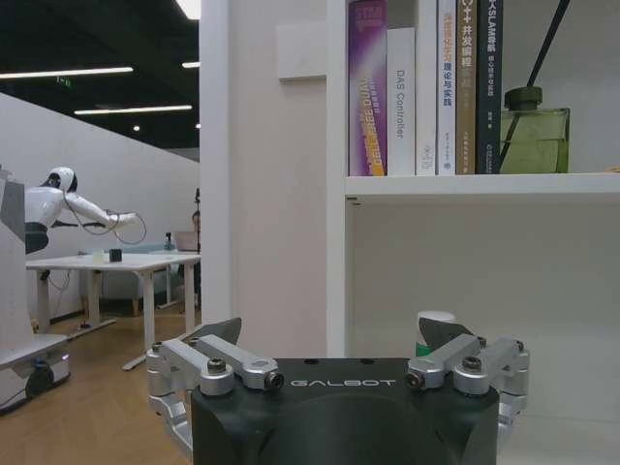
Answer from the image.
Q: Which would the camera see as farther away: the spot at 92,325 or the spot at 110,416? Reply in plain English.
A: The spot at 92,325, by depth.
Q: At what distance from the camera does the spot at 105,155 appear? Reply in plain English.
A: Close to 4.39 meters.
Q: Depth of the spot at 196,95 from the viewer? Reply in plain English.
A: It's about 6.04 meters away.
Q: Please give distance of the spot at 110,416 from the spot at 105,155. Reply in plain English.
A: 3.30 meters or so.
